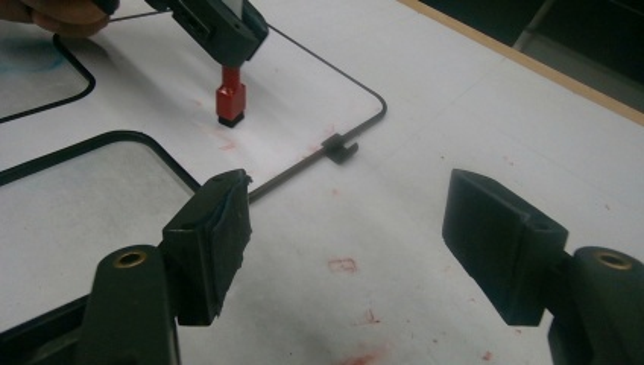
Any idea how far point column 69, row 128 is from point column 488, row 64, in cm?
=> 37.6
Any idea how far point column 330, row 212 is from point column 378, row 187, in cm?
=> 3.9
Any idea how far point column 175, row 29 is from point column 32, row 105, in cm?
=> 12.2
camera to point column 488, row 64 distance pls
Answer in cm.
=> 35.4
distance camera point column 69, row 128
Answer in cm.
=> 18.1
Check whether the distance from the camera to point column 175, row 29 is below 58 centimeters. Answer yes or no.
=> yes
